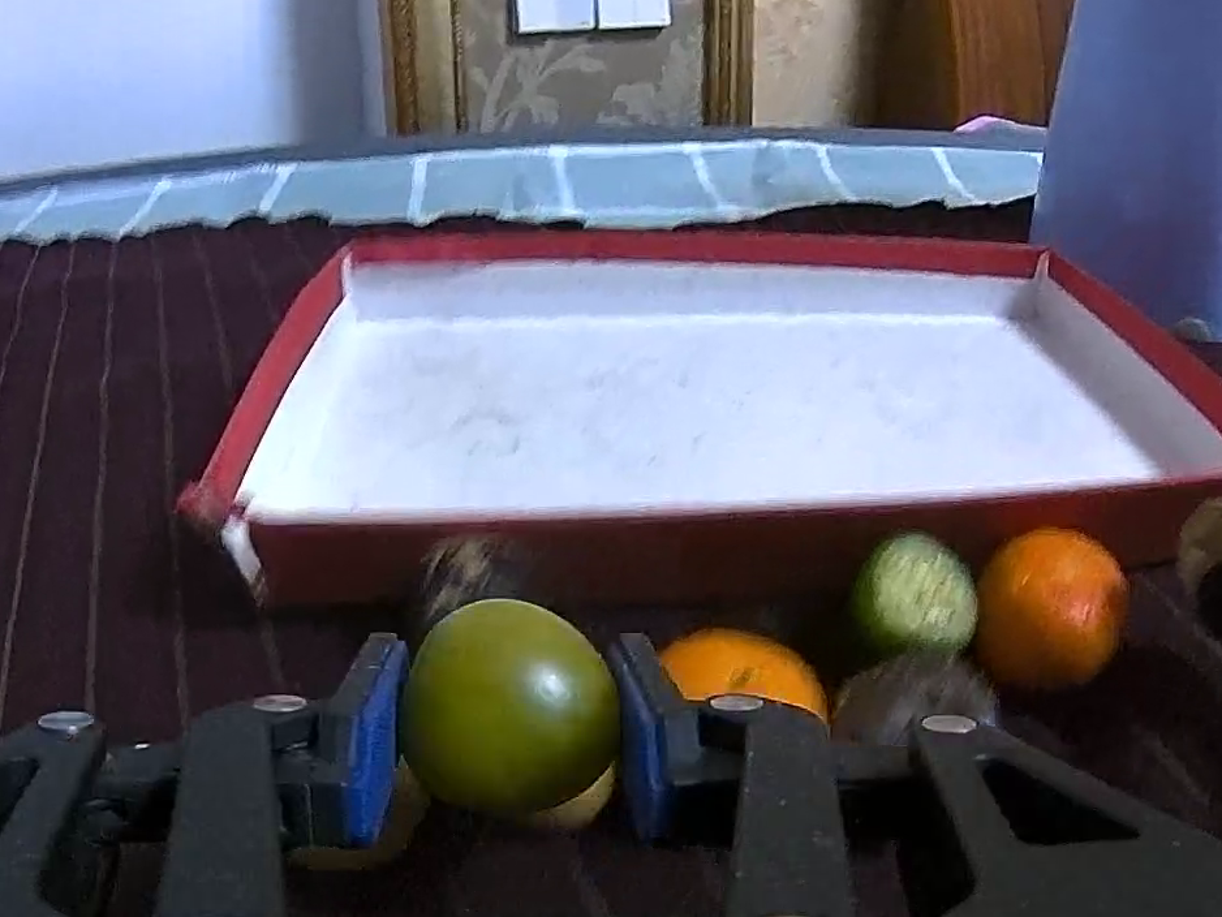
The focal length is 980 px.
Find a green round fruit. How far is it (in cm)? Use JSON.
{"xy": [504, 700], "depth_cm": 12.9}
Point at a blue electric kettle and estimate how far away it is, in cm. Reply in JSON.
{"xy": [1178, 183], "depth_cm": 36.9}
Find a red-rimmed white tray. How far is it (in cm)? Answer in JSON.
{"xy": [671, 412], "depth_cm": 33.3}
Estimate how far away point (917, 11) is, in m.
1.037
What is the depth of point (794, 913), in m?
0.063
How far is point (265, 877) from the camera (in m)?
0.070
